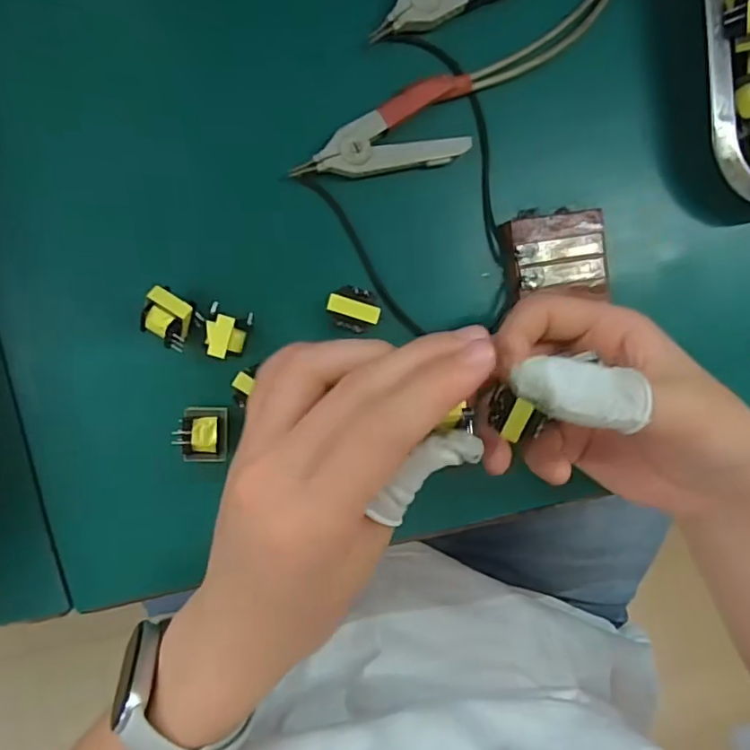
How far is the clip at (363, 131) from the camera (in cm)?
26.6
